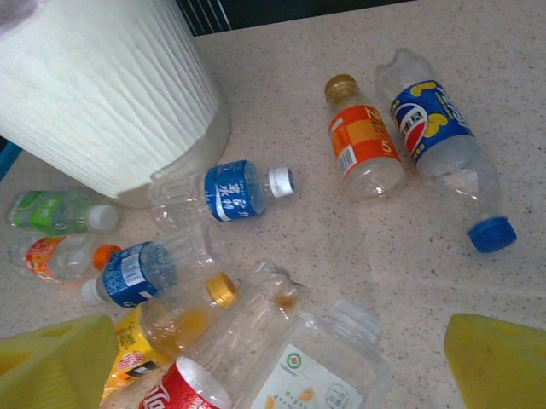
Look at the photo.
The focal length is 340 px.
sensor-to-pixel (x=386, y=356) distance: 11.0 in
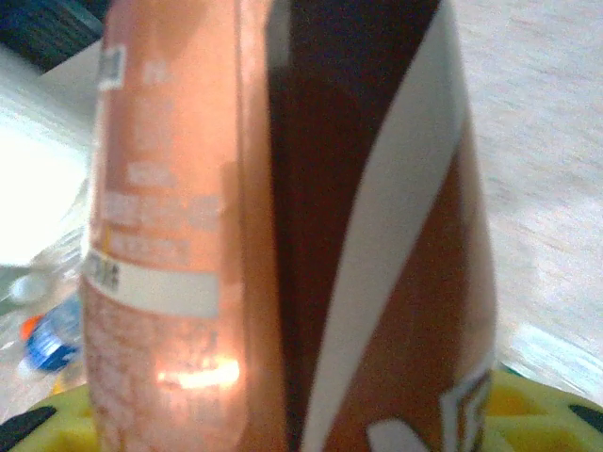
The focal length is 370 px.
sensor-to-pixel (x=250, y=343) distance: 2.1 in
